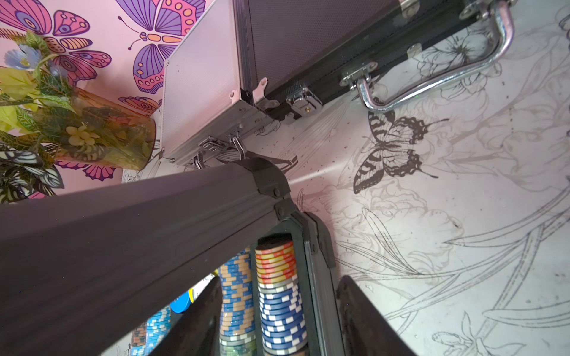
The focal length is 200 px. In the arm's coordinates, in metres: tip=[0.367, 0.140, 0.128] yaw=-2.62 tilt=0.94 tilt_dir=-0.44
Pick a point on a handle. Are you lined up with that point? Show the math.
Handle: at (499, 11)
Where the gripper would land, going straight down: (359, 261)
Error right in the picture ≈ 0.118 m
Error up in the picture ≈ 0.164 m
Picture right, in the arm's axes = (cos(yaw), sin(yaw)) = (cos(-2.62), sin(-2.62)) = (-0.867, -0.498)
Picture up, in the arm's axes = (-sin(yaw), cos(yaw)) = (0.498, -0.867)
Move = error right * picture right + error up * picture up = 0.118 * (-0.867, -0.498) + 0.164 * (0.498, -0.867) = (-0.021, -0.201) m
Goal = tip + move = (0.367, 0.140) + (-0.021, -0.201) = (0.346, -0.061) m
Distance to move = sqrt((-0.021)^2 + (-0.201)^2) = 0.202 m
Lined up (within 0.02 m)? 0.202 >= 0.02, so no
